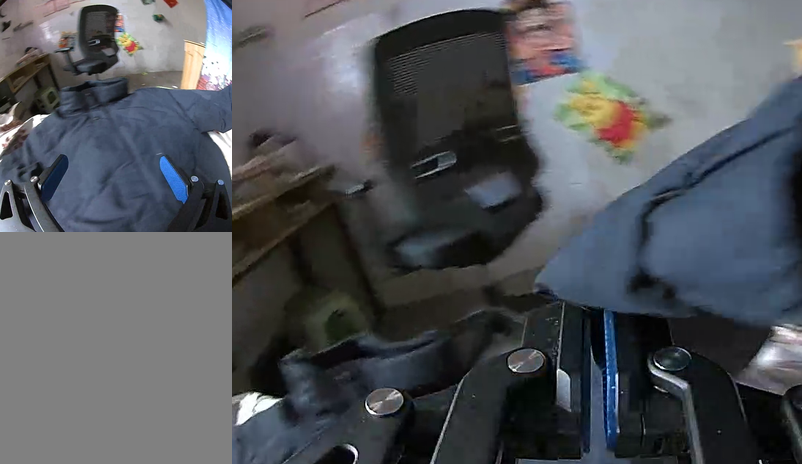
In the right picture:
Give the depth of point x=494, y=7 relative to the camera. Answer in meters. about 1.695 m
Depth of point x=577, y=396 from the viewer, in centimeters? about 8.2 cm
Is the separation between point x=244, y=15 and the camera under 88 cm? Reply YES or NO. NO
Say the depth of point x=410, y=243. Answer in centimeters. about 111.9 cm
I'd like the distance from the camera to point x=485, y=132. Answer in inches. about 43.5 in
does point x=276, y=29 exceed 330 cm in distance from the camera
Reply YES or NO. NO
